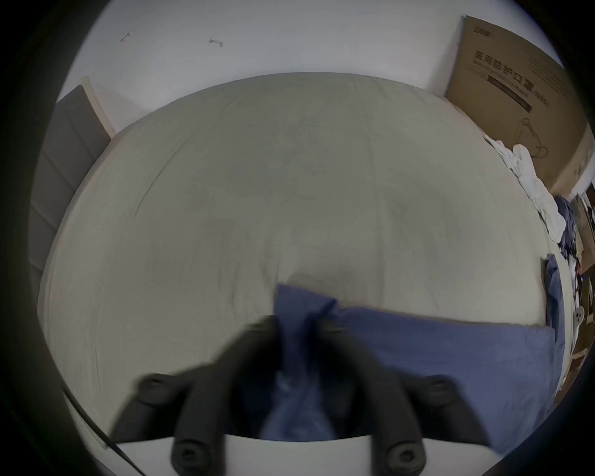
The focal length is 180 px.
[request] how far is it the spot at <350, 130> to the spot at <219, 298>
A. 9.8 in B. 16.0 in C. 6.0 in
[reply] A
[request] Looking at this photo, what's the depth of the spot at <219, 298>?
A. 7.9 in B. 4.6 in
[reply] B
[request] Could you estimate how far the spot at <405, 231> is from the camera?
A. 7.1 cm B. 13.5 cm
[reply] B
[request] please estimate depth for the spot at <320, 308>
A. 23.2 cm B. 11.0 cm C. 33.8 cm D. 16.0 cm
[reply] B
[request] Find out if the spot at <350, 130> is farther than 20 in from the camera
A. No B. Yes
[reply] A
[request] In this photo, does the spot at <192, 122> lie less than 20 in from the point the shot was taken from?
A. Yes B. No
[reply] A
